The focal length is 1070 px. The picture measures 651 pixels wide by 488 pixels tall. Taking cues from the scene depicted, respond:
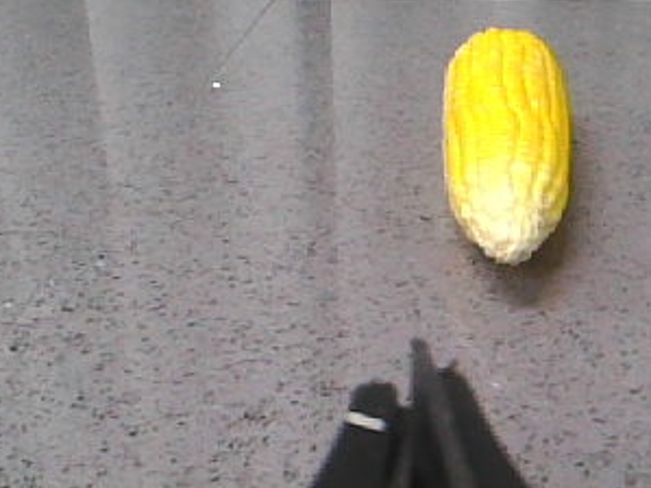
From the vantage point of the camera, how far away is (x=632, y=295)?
345 millimetres

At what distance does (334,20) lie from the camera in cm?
68.0

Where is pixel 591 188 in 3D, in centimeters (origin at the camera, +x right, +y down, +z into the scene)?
(10.7, -2.2, 42.5)

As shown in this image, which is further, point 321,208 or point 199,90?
point 199,90

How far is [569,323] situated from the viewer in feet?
1.08

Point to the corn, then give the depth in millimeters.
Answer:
[506,142], 362 millimeters

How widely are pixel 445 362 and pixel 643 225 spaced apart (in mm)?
121

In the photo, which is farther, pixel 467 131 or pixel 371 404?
pixel 467 131

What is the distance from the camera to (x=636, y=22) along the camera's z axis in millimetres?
659

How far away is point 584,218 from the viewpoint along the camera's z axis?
397 millimetres

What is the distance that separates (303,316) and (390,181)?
0.367 ft

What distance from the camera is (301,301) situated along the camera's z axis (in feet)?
1.14

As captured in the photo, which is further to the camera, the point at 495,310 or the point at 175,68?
the point at 175,68

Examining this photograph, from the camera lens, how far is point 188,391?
305 mm

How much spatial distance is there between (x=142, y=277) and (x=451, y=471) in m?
0.29

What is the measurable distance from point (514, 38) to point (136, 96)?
0.20 metres

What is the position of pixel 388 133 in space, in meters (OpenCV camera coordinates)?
(0.029, -0.050, 0.489)

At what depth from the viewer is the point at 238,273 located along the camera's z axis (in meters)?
0.37
